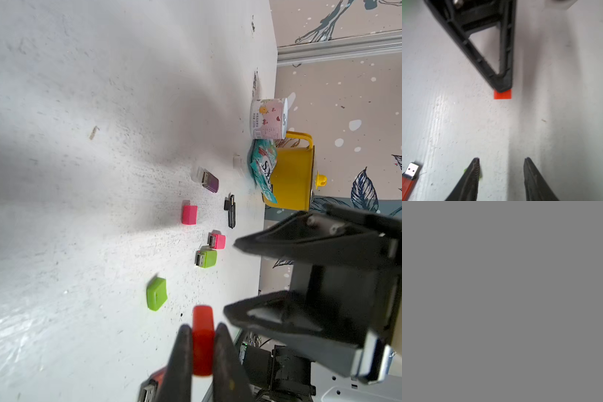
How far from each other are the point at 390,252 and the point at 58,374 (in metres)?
0.194

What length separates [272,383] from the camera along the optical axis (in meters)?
0.468

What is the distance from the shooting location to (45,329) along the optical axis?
0.394 feet

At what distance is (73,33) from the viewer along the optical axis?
0.118m

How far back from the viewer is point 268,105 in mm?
467

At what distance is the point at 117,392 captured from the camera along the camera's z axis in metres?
0.175

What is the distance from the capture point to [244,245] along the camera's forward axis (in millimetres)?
148

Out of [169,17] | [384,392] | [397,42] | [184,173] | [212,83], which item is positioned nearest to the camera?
[169,17]

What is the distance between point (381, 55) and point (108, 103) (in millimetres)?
879

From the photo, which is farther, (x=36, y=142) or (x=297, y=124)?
(x=297, y=124)

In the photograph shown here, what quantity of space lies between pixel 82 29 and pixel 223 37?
0.239m

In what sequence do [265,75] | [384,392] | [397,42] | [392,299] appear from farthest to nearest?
[397,42]
[265,75]
[384,392]
[392,299]

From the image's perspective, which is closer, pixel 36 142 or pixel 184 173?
pixel 36 142

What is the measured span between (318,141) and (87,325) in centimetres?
78.1

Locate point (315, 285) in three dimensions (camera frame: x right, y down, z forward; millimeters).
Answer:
(88, 61, 193)

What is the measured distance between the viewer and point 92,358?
0.493ft

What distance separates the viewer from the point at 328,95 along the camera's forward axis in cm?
75.5

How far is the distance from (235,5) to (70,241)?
0.372 metres

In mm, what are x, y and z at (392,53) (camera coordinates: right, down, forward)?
(550, -396, 695)

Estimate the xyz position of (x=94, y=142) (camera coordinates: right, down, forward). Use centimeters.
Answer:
(-5.9, -3.0, 13.6)

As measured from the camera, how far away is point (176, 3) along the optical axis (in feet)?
0.658

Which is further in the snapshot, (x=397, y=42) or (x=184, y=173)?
(x=397, y=42)

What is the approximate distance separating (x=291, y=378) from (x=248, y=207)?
0.993 feet
